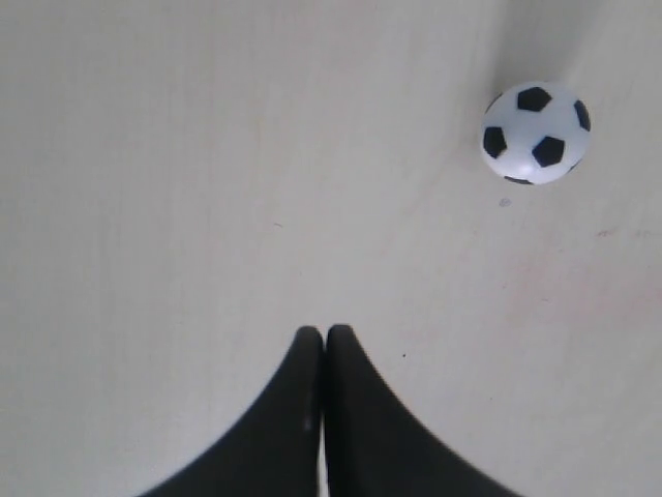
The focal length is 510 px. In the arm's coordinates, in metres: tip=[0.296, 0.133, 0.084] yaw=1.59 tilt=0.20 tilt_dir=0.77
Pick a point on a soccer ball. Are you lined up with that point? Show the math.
Soccer ball: pixel (536, 124)
Going straight down, the gripper lands at: (293, 195)
Offset right in the image ≈ 0.074 m
Offset up in the image ≈ 0.038 m
Image right, in the arm's axes = (cos(yaw), sin(yaw)) = (cos(1.59), sin(1.59)) = (-0.019, 1.000)
Image up, in the arm's axes = (-sin(yaw), cos(yaw)) = (-1.000, -0.019)
Move = offset right × image right + offset up × image up = 0.074 × (-0.019, 1.000) + 0.038 × (-1.000, -0.019) = (-0.039, 0.073) m
New position = tip + move = (0.296, 0.133) + (-0.039, 0.073) = (0.257, 0.206) m
Length of the move = √((-0.039)² + 0.073²) = 0.083 m
Lined up (within 0.02 m)? 0.083 ≥ 0.02, so no
